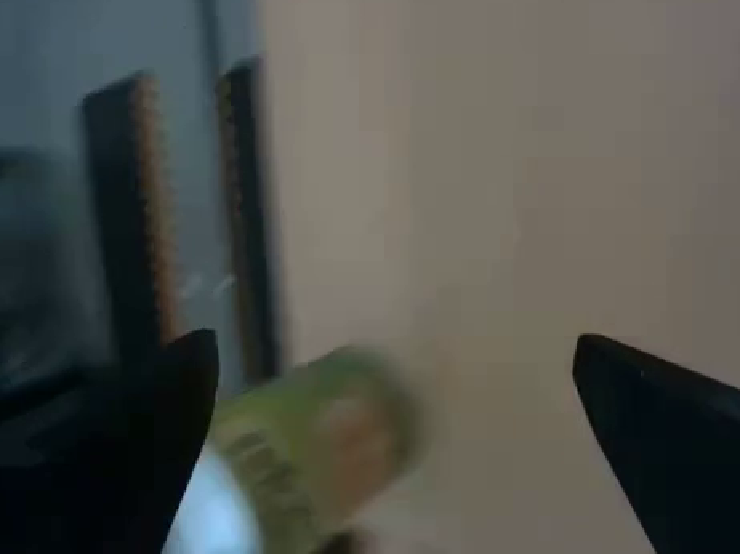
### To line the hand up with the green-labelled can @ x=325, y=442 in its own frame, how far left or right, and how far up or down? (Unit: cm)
Left by 2.3 cm, down by 6.7 cm

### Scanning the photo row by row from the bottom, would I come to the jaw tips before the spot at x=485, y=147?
Yes

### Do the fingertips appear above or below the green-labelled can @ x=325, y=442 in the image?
Above

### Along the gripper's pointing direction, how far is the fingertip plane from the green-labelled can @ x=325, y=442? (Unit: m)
0.058 m

